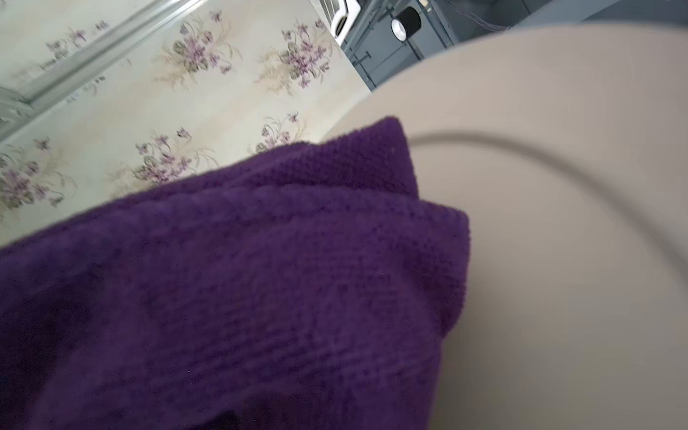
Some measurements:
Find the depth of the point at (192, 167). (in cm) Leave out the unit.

68.3

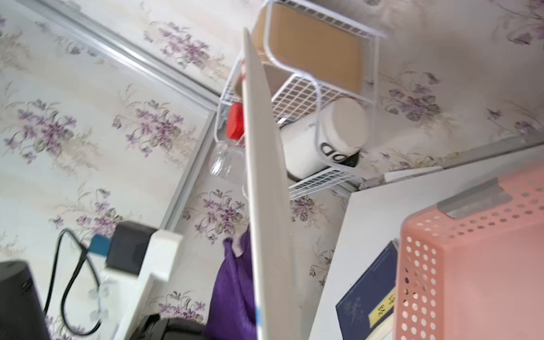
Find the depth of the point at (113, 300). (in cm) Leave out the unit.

21.5

